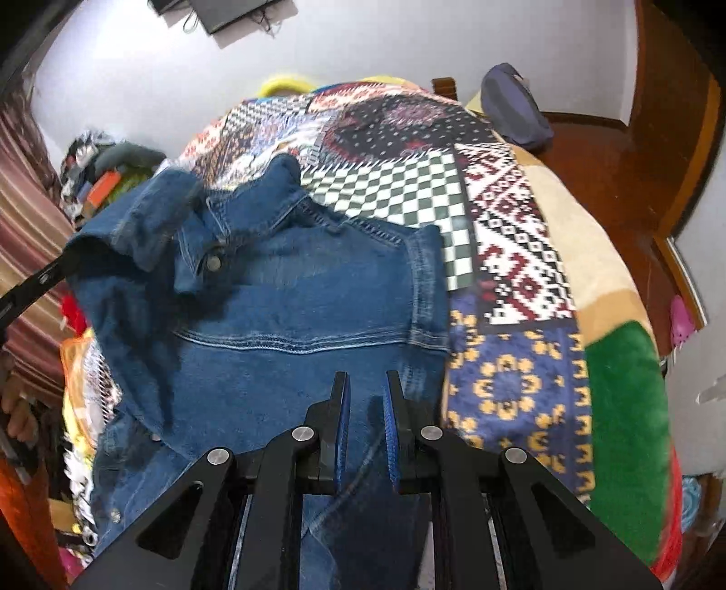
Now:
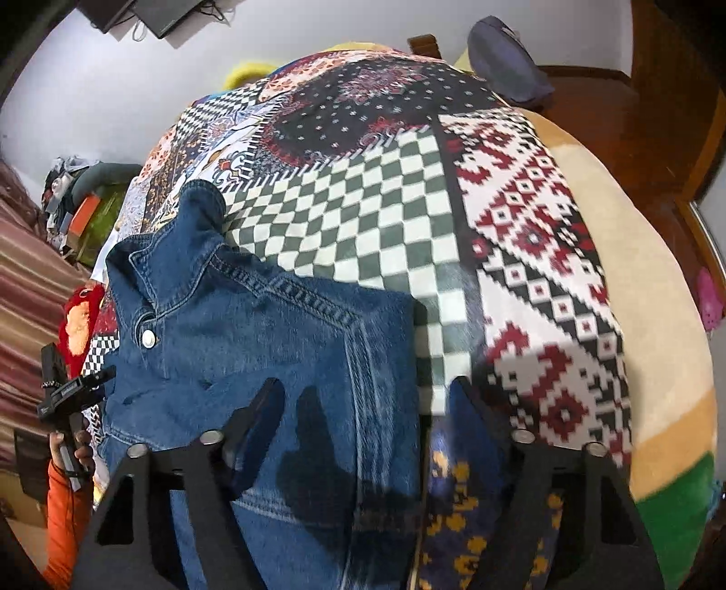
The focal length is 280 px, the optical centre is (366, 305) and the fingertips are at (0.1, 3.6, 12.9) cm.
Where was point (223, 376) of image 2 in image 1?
[296, 280]
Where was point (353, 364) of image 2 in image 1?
[406, 262]
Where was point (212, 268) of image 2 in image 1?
[298, 209]
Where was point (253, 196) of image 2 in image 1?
[319, 176]
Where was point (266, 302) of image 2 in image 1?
[343, 229]
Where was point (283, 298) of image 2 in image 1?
[357, 227]
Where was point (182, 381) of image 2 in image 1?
[257, 287]
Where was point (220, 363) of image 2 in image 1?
[294, 273]
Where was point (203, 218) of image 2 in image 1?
[291, 179]
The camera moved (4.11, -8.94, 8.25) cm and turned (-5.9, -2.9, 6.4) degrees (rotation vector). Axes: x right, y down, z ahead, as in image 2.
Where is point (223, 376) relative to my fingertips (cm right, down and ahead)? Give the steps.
In image 1: (296, 280)
Lens distortion: too large to triangulate
Depth ~ 16.5 cm
Right of the camera ~ -9.6 cm
Down from the camera ~ 4.8 cm
From the fingertips = (right, down, depth) - fingertips = (-9.6, 4.8, 16.5) - (0.1, 3.6, 12.9) = (-9.7, 1.2, 3.6) cm
Would closing now pinch that exact spot? no
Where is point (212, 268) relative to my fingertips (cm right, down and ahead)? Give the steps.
In image 1: (298, 209)
Lens distortion: too large to triangulate
Depth ~ 17.5 cm
Right of the camera ~ -10.9 cm
Down from the camera ~ -2.6 cm
From the fingertips = (right, down, depth) - fingertips = (-10.9, -2.6, 17.5) - (0.1, 3.6, 12.9) = (-11.0, -6.2, 4.6) cm
Would closing now pinch that exact spot? no
